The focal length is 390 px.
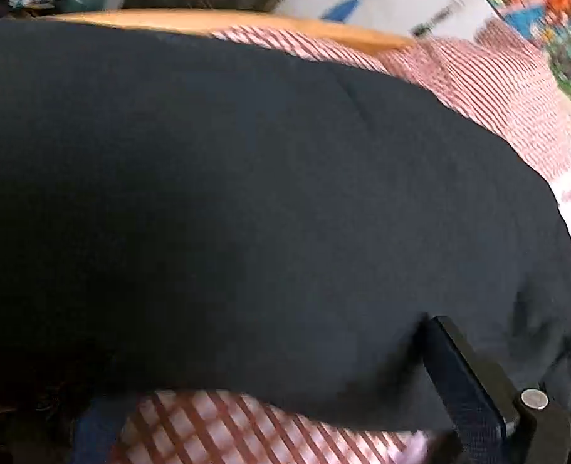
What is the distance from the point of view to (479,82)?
0.335m

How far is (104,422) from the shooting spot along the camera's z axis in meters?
0.070

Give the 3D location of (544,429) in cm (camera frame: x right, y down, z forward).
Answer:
(5.2, 4.1, 5.8)

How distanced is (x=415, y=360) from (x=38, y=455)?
105 mm

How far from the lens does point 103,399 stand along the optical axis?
0.071m

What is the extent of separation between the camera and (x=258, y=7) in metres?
1.321

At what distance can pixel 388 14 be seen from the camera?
1040 mm

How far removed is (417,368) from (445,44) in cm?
38.2

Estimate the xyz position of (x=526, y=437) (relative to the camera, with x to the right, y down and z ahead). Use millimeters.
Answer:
(50, 44, 61)

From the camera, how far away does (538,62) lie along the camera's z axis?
1.257 feet

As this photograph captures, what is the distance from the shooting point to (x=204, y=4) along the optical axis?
1415 millimetres

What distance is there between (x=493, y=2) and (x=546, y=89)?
2.273ft

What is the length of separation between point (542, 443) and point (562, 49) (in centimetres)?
112.2

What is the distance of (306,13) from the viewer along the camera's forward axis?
121.3 centimetres

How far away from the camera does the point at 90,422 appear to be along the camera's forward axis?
0.215ft

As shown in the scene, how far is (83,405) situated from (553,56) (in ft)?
3.823

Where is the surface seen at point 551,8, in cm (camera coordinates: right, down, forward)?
(71.9, -59.6, 73.1)

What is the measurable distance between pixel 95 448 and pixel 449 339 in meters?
0.091
